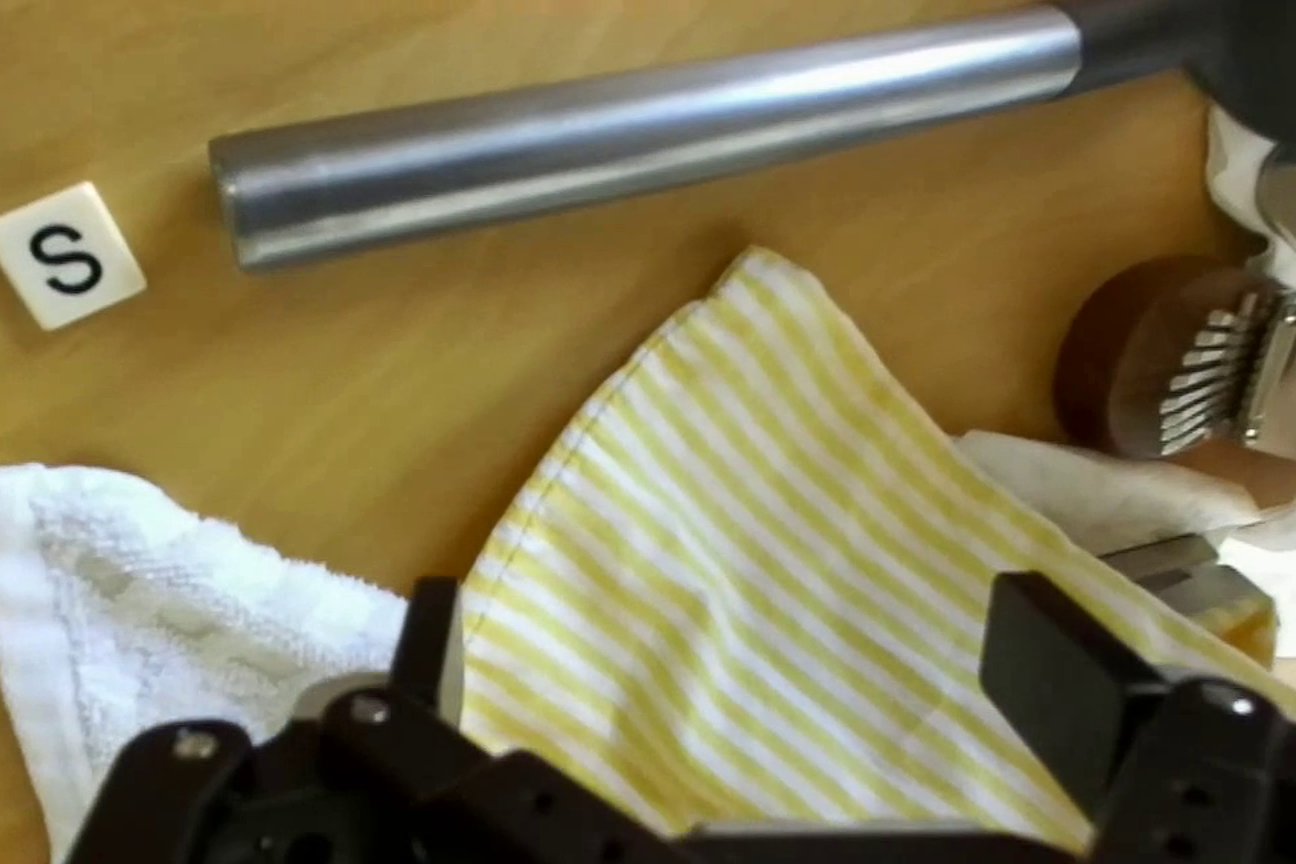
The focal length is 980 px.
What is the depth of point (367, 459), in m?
0.197
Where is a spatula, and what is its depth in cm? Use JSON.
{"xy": [647, 134], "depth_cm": 16.2}
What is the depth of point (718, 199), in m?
0.201
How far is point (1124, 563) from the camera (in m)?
0.293
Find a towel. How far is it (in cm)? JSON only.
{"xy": [754, 534], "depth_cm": 22.2}
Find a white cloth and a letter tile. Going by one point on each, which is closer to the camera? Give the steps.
White cloth: at (194, 615), depth ≈ 18.2 cm
Letter tile: at (63, 258), depth ≈ 15.9 cm
Depths: 15.9 < 18.2
Answer: letter tile
